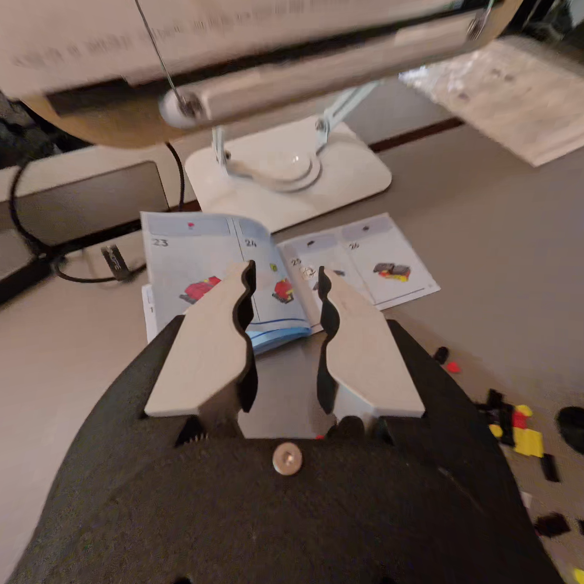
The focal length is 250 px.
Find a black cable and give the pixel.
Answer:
(19,221)

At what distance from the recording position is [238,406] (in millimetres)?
71

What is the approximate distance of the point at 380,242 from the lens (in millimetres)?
258

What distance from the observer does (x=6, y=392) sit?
0.653ft

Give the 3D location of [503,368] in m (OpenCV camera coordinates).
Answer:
(0.173, 0.062, 0.200)

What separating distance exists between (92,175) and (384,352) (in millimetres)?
404

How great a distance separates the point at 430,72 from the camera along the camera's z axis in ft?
1.32

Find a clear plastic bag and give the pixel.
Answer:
(505, 95)

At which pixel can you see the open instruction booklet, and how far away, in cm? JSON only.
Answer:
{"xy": [202, 262], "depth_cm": 19.6}

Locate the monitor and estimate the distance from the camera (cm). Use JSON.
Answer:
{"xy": [221, 47], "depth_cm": 12.3}

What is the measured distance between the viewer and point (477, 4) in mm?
159

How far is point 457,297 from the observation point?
0.751 feet

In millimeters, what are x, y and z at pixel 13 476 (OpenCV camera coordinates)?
(-198, 131, 174)

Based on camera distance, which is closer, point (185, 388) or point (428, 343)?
point (185, 388)

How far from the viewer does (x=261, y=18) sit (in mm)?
123

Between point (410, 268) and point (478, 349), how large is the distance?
0.09 m

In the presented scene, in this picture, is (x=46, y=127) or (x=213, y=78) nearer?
(x=213, y=78)

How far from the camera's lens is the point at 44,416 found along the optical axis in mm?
191

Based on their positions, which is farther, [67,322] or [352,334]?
[67,322]

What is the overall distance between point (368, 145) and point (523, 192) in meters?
0.19

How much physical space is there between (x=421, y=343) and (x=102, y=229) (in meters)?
0.35
